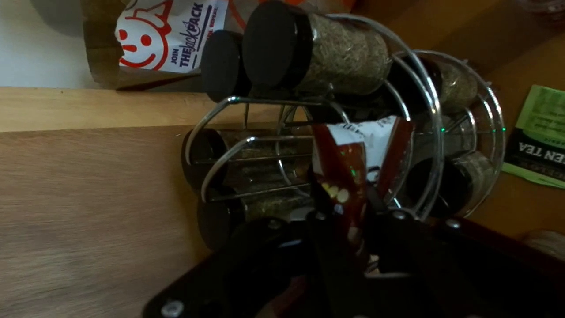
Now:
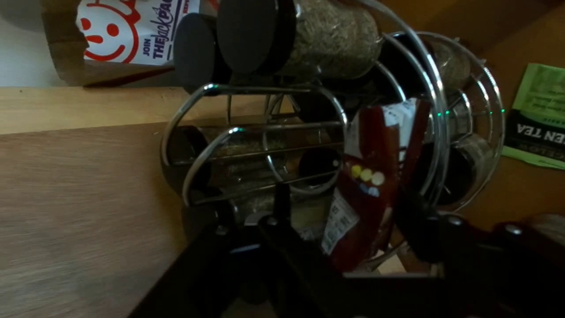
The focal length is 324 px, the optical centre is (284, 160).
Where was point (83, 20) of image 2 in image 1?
[121, 31]
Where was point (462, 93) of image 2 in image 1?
[468, 112]
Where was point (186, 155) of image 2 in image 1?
[206, 156]
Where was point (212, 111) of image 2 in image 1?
[230, 115]
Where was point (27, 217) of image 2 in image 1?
[63, 205]
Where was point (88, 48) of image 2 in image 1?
[123, 56]
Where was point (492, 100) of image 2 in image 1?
[495, 120]
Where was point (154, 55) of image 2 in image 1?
[181, 64]
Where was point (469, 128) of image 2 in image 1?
[473, 146]
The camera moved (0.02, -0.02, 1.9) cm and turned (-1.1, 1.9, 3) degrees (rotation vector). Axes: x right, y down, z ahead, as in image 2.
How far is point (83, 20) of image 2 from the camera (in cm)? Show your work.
Same point in image 1: (121, 31)
Lens distortion: small
Corrected for the turn = (121, 31) rotated by (1.1, -1.9, -3) degrees = (99, 31)
Parallax in x = 99 - 83 = 16 px
Pixels from centre = 99 - 284 = -185 px
Depth = (focal length * move right - pixels from centre * move ahead) / parallax = (324 * 0.02 - (-185) * 1.9) / 16 = (6.48 - (-351.5)) / 16 = 357.98 / 16 = 22.4 cm
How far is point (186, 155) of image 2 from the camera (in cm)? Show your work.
Same point in image 1: (206, 156)
Lens distortion: small
Corrected for the turn = (206, 156) rotated by (1.1, -1.9, -3) degrees = (194, 154)
Parallax in x = 194 - 186 = 8 px, too small to triangulate
Estimated depth: about 20.2 cm
